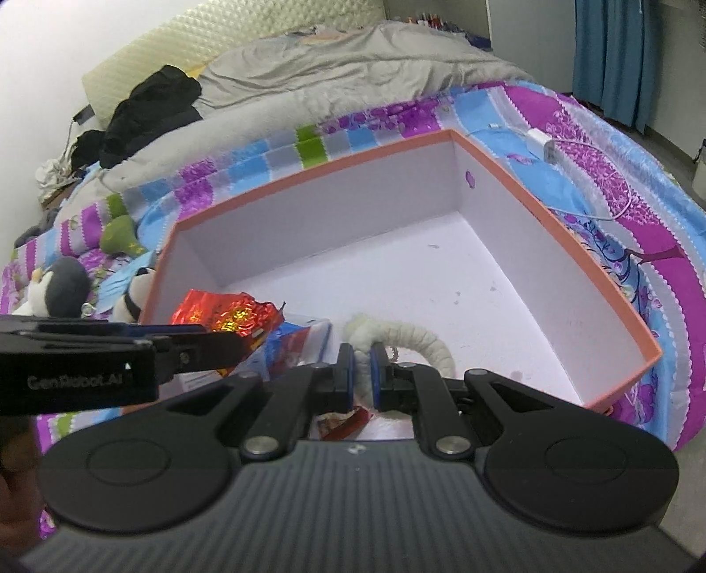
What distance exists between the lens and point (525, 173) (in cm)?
42.7

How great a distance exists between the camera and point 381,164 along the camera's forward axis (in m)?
0.348

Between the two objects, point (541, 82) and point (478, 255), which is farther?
point (541, 82)

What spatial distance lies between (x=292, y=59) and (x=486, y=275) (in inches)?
35.09

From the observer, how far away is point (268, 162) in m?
0.572

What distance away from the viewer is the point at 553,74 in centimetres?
152.0

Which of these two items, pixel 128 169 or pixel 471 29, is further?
pixel 471 29

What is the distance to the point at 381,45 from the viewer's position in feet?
2.786

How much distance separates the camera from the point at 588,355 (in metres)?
0.195

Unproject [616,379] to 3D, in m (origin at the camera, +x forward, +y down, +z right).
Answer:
(0.159, 0.070, 0.172)

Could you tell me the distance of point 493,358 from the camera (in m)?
0.271

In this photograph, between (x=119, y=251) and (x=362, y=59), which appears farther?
(x=362, y=59)

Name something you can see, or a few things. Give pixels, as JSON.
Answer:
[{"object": "grey penguin plush", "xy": [62, 287]}]

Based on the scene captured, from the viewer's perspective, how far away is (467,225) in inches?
15.17

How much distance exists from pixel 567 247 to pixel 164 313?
0.349 meters

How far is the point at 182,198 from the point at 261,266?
326 millimetres

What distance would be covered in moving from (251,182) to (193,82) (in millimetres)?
696

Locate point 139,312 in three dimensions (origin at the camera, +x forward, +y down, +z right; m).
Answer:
(0.388, 0.053, -0.309)
